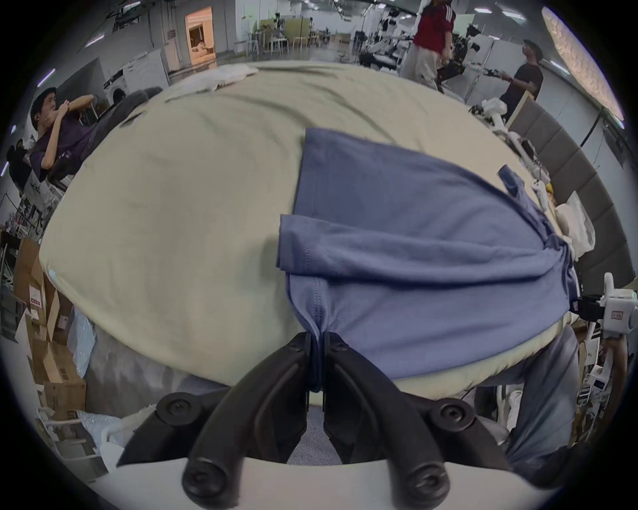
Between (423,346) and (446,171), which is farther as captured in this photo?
(446,171)

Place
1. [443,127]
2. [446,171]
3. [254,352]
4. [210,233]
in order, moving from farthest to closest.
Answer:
1. [443,127]
2. [446,171]
3. [210,233]
4. [254,352]

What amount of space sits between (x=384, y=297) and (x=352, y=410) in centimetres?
11.5

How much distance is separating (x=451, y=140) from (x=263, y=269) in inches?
17.78

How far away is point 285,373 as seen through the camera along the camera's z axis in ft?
0.23

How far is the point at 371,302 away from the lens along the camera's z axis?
159 mm

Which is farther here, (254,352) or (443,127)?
(443,127)

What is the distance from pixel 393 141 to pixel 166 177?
0.34 m

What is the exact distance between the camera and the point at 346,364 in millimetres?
73

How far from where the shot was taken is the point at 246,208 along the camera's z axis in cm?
17.1

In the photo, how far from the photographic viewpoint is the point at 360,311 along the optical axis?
0.506ft

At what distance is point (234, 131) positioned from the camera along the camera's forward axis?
0.23m

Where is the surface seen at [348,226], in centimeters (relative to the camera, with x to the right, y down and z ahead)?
(2.8, -2.8, 17.8)

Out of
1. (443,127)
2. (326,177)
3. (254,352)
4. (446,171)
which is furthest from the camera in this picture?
(443,127)

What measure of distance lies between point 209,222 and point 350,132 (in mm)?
233

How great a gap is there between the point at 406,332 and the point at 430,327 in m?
0.03

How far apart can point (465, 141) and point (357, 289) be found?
487 millimetres

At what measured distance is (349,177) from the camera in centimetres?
19.9

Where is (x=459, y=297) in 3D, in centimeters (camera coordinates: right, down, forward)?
(15.6, 4.6, 16.9)

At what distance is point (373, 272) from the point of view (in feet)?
0.53

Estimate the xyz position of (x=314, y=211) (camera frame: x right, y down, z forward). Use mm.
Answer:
(-5, -43, 181)

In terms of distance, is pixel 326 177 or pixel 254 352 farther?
pixel 326 177

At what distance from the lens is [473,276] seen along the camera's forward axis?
17.3 centimetres
